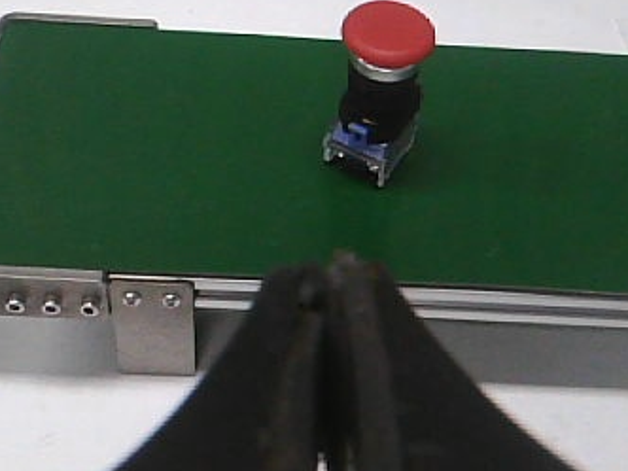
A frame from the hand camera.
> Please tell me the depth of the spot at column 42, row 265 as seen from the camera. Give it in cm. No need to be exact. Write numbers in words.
thirty-seven centimetres
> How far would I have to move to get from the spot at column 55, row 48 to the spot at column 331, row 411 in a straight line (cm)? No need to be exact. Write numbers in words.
thirty-eight centimetres
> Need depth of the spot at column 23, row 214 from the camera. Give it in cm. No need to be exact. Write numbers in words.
thirty-eight centimetres
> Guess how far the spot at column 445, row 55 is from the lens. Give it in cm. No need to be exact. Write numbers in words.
forty-six centimetres
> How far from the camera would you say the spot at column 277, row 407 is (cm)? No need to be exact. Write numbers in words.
nine centimetres
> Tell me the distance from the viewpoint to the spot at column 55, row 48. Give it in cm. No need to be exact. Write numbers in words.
forty-five centimetres
